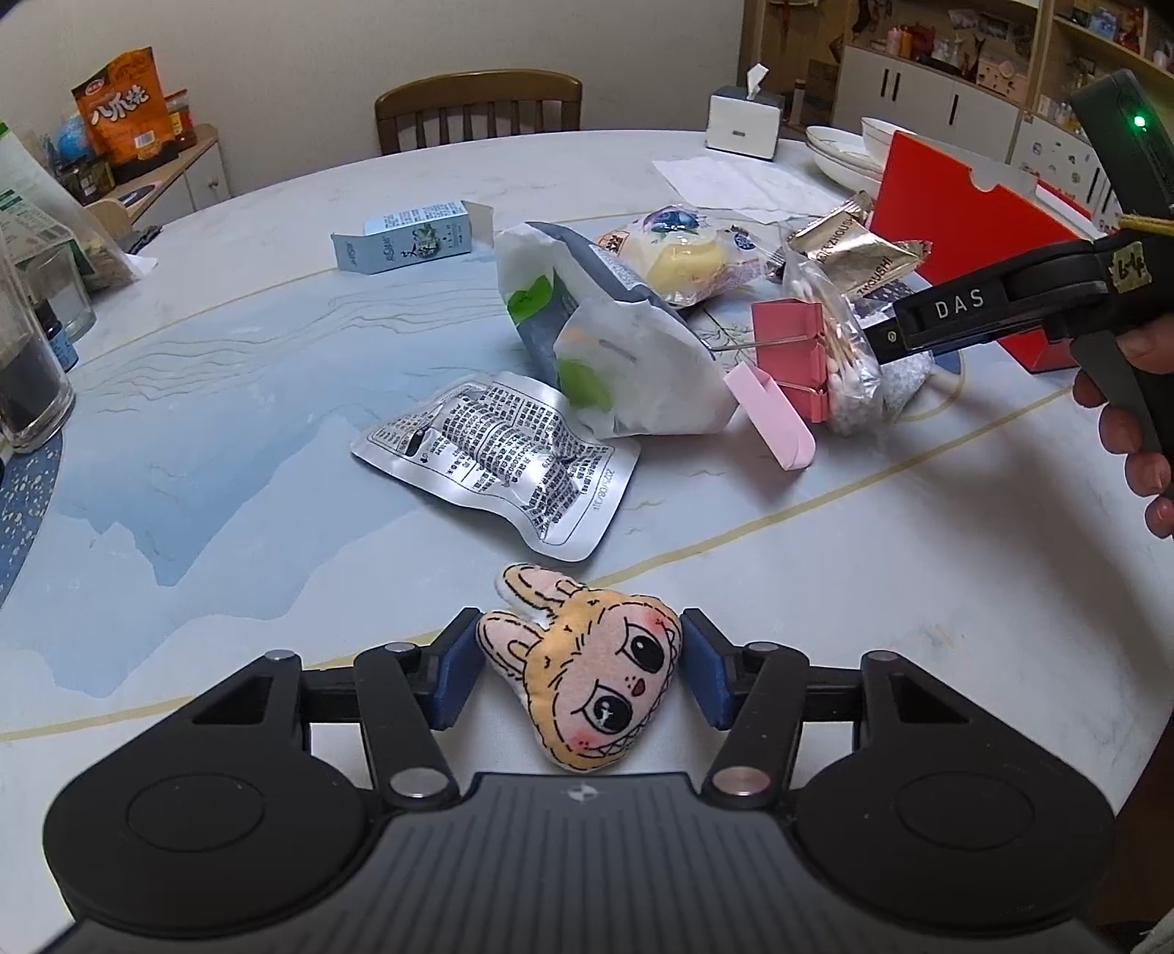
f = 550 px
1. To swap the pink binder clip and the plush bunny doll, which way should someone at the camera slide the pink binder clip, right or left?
left
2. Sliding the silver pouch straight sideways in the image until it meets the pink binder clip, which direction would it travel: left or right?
right
